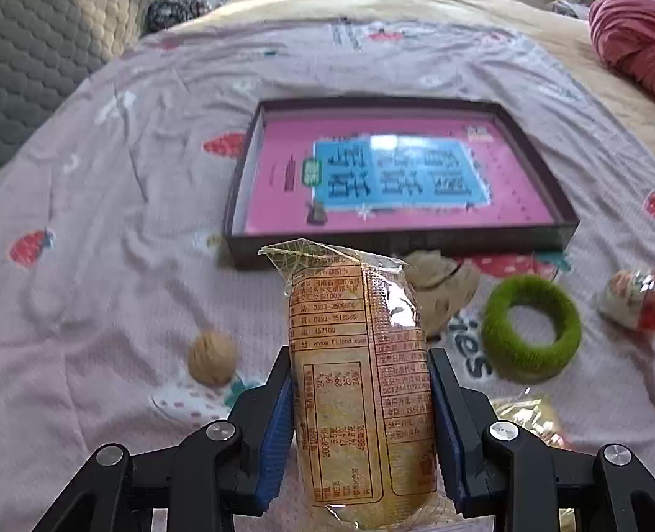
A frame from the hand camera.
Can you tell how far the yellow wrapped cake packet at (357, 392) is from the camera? 3.9 in.
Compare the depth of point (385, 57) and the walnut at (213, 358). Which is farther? Point (385, 57).
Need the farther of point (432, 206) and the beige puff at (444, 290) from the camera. Point (432, 206).
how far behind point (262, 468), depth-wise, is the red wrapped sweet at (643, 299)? 5.3 in.
